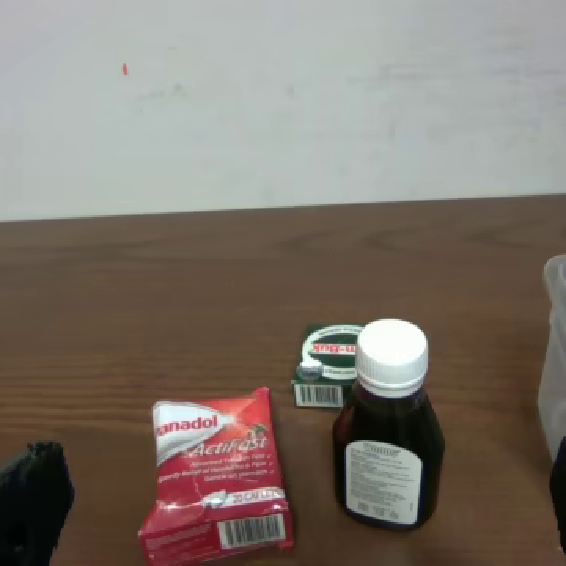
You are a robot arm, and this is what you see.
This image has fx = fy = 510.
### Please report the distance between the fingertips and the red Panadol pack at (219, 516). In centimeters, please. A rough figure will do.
16

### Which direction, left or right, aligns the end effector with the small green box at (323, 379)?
right

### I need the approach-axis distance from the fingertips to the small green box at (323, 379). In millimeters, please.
194

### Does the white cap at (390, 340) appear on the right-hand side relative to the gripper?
Yes.

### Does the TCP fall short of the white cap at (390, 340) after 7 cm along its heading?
Yes.

